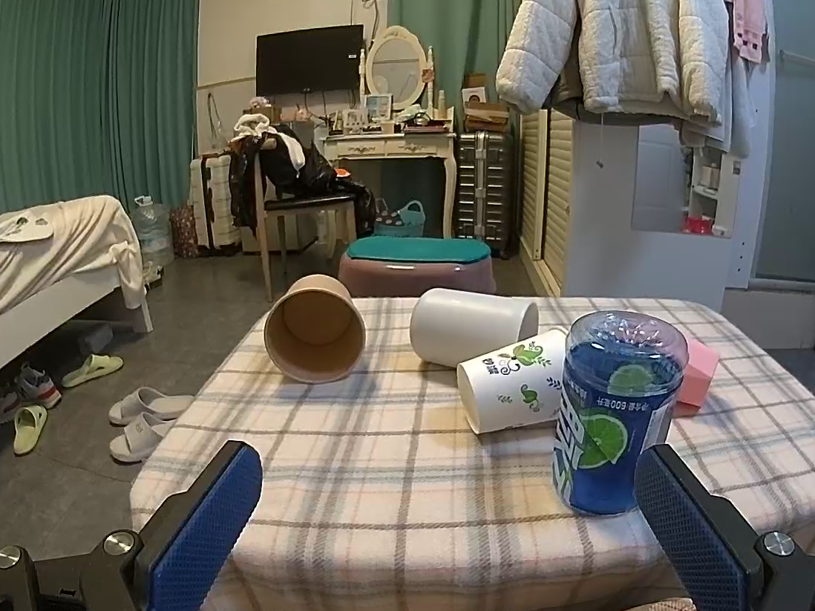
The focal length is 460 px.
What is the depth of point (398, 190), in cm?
264.1
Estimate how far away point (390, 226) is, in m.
2.05
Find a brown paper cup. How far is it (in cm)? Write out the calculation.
Pixel: (314, 329)
Opposite edges: (280, 297), (352, 368)
Apparent size = sqrt((352 - 280)^2 + (368 - 297)^2) = 101 px
True size: about 9.4 cm
Depth = focal length * true size / apparent size = 460 * 9.4 / 101 = 42.8 cm
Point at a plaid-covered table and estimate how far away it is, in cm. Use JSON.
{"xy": [390, 477], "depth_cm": 28.5}
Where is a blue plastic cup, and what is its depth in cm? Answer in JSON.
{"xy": [617, 414], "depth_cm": 22.3}
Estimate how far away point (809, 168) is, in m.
1.24
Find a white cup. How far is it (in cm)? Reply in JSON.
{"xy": [472, 325], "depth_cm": 38.4}
